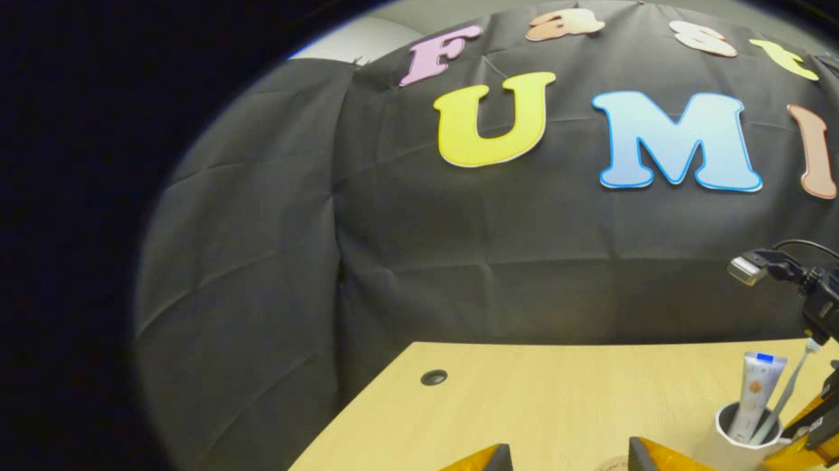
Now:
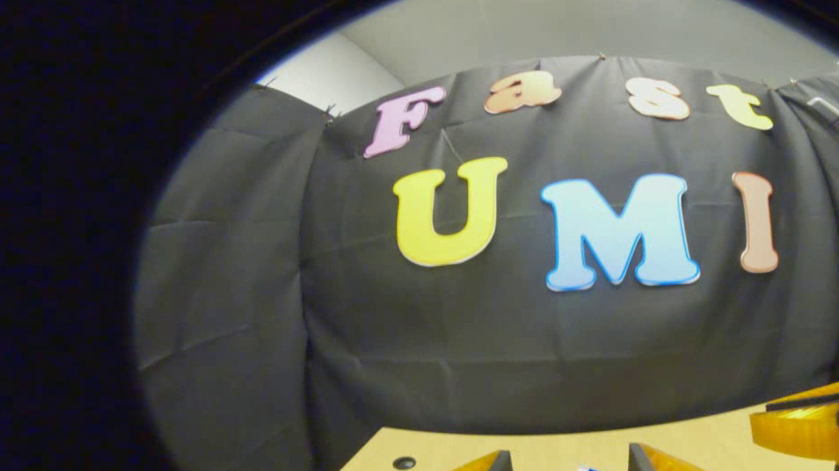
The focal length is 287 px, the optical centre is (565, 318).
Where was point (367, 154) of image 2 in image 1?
[403, 83]
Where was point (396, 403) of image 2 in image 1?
[431, 313]
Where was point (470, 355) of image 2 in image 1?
[516, 258]
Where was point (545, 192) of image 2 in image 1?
[597, 100]
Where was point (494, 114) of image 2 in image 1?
[536, 41]
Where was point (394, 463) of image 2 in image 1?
[423, 378]
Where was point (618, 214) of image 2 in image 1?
[675, 122]
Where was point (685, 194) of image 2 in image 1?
[743, 113]
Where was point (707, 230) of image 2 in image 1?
[767, 146]
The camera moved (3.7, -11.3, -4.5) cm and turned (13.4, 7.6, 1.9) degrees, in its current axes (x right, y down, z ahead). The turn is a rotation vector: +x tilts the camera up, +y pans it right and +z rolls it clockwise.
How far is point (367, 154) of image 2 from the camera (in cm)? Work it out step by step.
Match in image 1: (403, 83)
Lens distortion: too large to triangulate
Depth by eye ≈ 65.9 cm
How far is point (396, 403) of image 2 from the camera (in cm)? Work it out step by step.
Match in image 1: (431, 313)
Lens distortion: too large to triangulate
Depth by eye ≈ 71.7 cm
